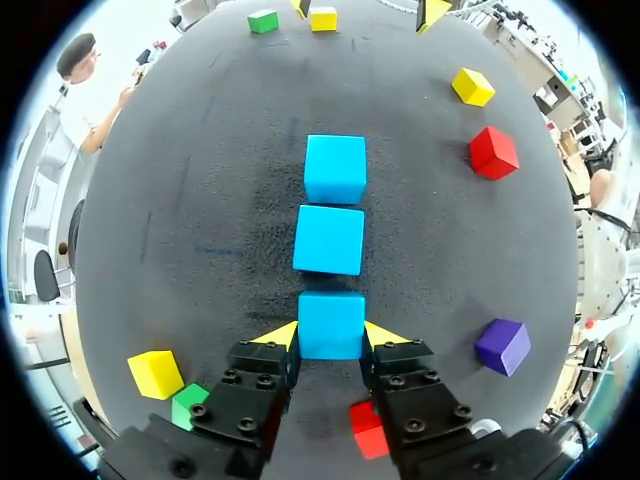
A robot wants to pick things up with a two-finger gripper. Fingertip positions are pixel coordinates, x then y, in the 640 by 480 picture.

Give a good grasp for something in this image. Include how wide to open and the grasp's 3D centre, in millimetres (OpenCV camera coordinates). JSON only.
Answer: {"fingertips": [[280, 239], [375, 251]], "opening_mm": 54, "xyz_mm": [-1, 1, 116]}

